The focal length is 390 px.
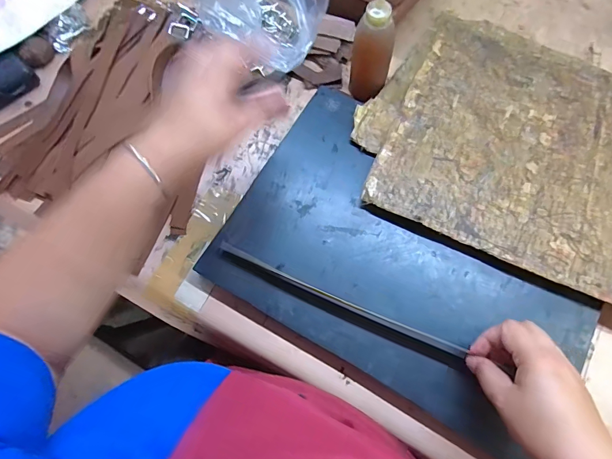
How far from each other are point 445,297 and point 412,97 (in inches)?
10.18

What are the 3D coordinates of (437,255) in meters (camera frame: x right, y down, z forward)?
(0.148, 0.029, 0.436)

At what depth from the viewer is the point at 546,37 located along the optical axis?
1.848 feet

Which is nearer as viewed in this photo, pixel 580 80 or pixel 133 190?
pixel 133 190

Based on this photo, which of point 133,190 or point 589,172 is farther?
point 589,172

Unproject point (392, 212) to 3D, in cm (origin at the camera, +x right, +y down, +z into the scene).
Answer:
(9.7, -1.9, 43.7)

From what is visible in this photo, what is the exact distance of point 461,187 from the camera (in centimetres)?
44.5

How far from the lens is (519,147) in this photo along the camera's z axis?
472 millimetres

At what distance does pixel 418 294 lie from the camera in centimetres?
42.3

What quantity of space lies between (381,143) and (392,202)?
0.08 metres

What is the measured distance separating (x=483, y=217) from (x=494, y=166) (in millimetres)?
72

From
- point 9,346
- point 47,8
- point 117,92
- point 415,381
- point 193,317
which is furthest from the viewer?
point 47,8

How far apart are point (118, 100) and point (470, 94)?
0.45 meters

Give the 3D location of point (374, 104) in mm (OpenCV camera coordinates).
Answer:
(88, -160, 495)

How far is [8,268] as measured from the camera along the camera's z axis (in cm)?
29.1

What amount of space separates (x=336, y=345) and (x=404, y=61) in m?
0.39

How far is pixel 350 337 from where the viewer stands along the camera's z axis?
40.2 cm

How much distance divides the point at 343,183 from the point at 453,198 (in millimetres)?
127

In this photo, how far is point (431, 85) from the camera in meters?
0.51

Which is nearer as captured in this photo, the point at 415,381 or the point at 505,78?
the point at 415,381

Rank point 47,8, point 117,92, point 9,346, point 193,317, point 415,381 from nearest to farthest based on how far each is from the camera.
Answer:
point 9,346
point 415,381
point 193,317
point 117,92
point 47,8

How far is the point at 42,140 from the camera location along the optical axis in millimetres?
488

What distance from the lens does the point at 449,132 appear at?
0.48m
